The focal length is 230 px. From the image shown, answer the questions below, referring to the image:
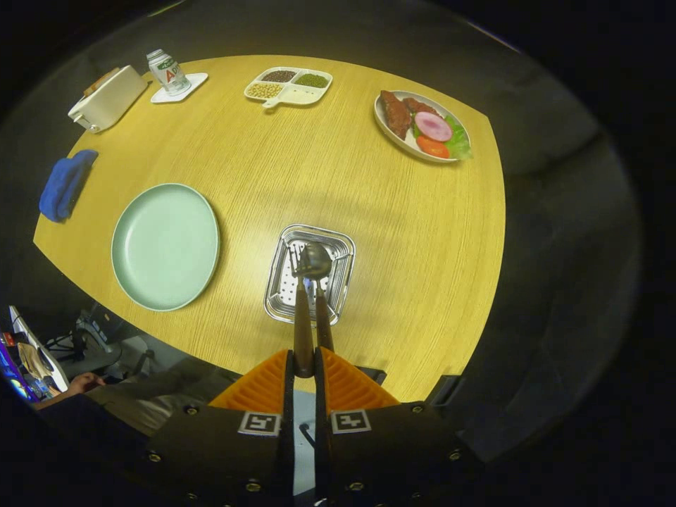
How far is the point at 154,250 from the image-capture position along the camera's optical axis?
277 mm

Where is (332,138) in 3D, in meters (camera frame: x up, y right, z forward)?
(0.229, -0.001, 0.355)

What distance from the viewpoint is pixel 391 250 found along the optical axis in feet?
1.117

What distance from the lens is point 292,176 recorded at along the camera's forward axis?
1.092ft

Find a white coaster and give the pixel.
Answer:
(195,80)

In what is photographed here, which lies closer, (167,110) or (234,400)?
(234,400)

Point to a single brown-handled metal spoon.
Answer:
[324, 317]

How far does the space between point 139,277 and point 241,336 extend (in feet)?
0.669

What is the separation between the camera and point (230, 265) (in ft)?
0.981

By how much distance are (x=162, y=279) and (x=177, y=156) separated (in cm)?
25.5

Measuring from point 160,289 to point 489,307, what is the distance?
571 mm

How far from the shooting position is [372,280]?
329 mm

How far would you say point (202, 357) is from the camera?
0.890 ft

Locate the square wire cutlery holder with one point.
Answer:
(342,255)

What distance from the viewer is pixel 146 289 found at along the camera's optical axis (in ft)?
0.869

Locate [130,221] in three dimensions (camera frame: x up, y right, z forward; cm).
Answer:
(6.7, -33.3, 26.2)

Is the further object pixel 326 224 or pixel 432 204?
pixel 432 204

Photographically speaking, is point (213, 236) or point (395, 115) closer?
point (213, 236)

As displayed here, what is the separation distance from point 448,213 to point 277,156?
0.307 meters

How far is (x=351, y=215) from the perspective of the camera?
338mm
